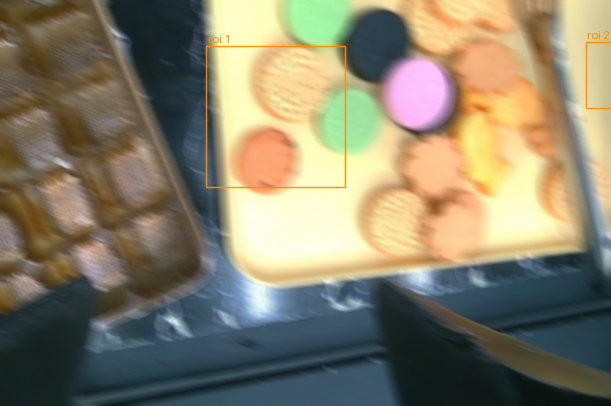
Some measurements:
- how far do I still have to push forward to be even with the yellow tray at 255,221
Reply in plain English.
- Still 13.1 cm.
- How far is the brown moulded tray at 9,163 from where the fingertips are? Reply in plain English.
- Roughly 19.6 cm.
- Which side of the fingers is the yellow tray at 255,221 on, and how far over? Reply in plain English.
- Close to 0.8 cm right.
